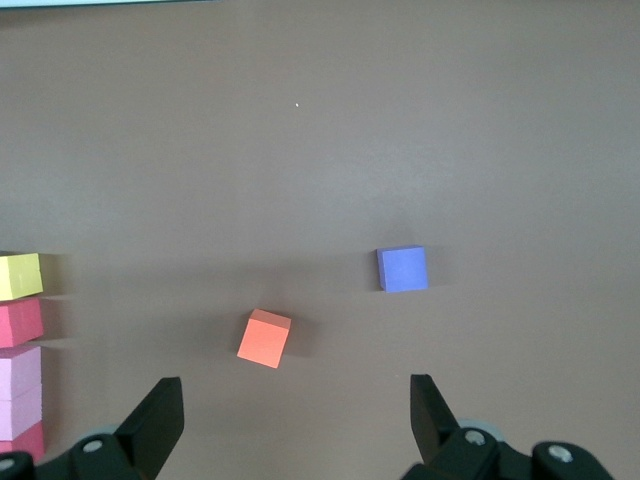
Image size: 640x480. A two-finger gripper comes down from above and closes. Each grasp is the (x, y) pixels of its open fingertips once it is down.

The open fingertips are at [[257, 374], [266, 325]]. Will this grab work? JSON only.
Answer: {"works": false, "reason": "finger_hits_object"}

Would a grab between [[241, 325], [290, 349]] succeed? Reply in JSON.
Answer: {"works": true}

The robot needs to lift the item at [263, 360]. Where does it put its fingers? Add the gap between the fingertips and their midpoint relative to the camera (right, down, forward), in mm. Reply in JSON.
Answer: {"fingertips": [[240, 328], [291, 344]], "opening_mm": 79, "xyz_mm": [-84, 142, 578]}

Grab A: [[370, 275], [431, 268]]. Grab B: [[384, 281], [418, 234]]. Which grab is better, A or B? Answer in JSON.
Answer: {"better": "A", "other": "finger_hits_object"}

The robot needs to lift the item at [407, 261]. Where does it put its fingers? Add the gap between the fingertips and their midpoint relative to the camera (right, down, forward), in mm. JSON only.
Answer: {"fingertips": [[374, 270], [427, 264]], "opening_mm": 79, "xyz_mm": [116, 38, 571]}

